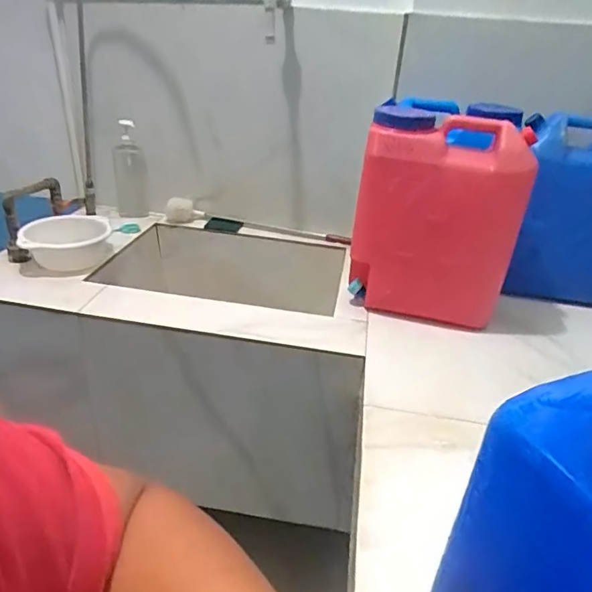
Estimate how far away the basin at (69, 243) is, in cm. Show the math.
Endpoints: (16, 240), (111, 235)
Real size ≈ 24.0 cm
Size in pixels = √((111 - 16)² + (240 - 235)²) = 95 px
Focal length ≈ 480 px
Depth = focal length × real size / size in pixels = 480 × 24.0 / 95 = 121.3 cm
